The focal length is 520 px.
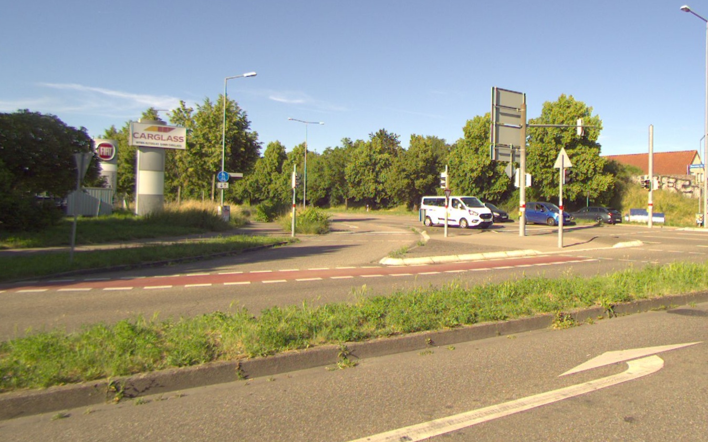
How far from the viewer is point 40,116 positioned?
21067mm

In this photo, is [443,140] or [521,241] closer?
[521,241]

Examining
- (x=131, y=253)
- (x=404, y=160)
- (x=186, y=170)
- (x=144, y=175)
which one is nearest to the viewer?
(x=131, y=253)

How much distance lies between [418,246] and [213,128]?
21703 mm

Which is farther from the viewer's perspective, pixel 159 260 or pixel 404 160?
pixel 404 160

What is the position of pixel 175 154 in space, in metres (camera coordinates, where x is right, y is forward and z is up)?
(-13.50, 40.45, 4.95)

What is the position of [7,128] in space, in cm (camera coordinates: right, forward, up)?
(-1262, 1982, 329)

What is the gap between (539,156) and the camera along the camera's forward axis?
51.2 meters

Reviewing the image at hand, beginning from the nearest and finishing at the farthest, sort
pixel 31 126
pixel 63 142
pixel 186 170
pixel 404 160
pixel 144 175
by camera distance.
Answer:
1. pixel 63 142
2. pixel 31 126
3. pixel 144 175
4. pixel 186 170
5. pixel 404 160

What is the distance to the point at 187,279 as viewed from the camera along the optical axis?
1091 centimetres

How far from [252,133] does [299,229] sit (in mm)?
10612

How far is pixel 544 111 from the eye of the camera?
175ft

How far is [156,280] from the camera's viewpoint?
10999 millimetres

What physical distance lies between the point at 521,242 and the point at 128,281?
14.0 meters

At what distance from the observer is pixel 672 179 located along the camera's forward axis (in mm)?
53890

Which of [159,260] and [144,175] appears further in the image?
[144,175]

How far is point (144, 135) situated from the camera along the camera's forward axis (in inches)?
1312

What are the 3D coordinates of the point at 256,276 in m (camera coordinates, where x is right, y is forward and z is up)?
(-2.06, 11.36, -1.14)

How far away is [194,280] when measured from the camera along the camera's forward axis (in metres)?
10.7

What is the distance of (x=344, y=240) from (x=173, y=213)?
10817mm

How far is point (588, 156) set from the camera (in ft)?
166

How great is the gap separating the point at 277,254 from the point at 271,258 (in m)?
1.28

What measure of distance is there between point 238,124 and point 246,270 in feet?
83.8
